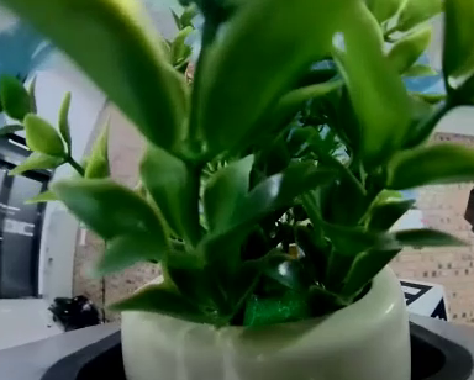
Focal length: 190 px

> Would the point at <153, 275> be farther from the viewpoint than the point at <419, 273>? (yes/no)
yes
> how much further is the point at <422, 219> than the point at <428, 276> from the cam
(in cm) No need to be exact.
17 centimetres
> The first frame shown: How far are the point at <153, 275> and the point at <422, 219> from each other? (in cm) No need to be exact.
266 centimetres
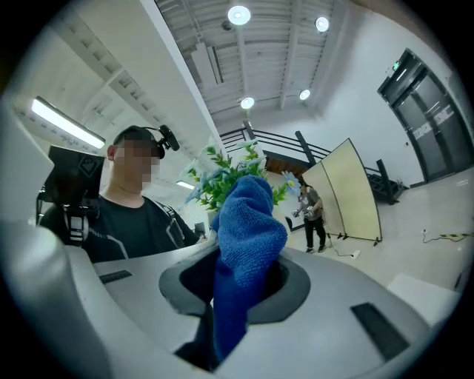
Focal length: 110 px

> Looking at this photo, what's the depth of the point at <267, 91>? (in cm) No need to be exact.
413 centimetres
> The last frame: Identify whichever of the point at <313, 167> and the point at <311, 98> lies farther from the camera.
the point at <311, 98>
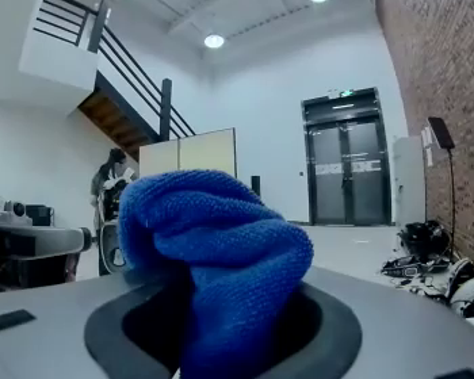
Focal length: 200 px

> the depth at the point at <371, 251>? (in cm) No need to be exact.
284 centimetres
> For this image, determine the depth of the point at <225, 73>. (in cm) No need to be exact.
582 centimetres
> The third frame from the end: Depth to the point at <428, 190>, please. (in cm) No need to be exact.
106 centimetres
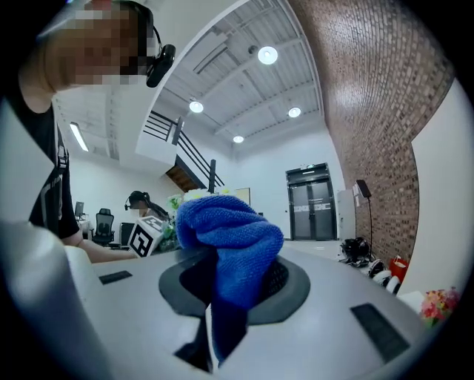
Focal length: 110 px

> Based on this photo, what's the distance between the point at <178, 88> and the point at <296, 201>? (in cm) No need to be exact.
696 centimetres
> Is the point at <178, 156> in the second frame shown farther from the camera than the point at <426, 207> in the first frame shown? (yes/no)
yes
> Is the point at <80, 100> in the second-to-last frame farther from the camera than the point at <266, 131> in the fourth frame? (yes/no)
no
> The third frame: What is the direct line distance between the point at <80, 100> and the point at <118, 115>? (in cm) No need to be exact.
70 centimetres
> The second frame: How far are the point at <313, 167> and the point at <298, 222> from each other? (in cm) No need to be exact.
251 centimetres
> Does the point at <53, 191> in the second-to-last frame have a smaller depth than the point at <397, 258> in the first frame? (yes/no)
no
